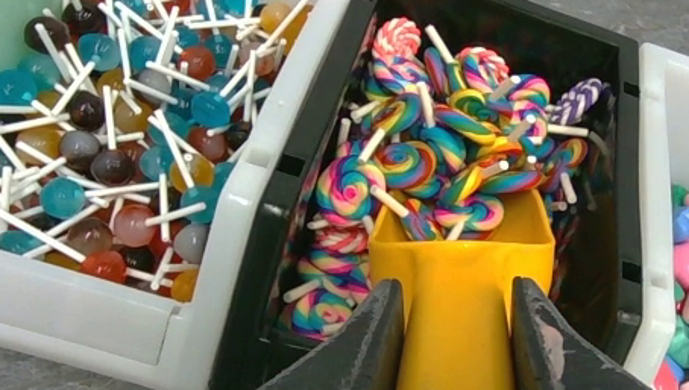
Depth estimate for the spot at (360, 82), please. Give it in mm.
255 millimetres.
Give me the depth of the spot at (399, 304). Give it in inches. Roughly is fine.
5 inches.
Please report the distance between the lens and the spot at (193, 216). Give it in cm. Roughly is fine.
24 centimetres.
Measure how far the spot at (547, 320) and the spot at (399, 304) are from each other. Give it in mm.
34 millimetres.
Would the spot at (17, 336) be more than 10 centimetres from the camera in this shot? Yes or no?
Yes.
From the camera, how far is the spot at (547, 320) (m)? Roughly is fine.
0.11 metres.
